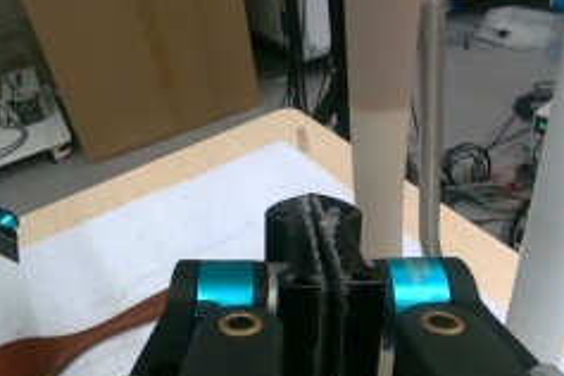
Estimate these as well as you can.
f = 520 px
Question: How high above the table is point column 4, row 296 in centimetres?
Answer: Its height is 0.0 centimetres.

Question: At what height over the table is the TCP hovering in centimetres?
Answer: I'd estimate 26.3 centimetres.

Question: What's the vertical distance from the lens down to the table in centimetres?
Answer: The camera is at 33.8 centimetres.

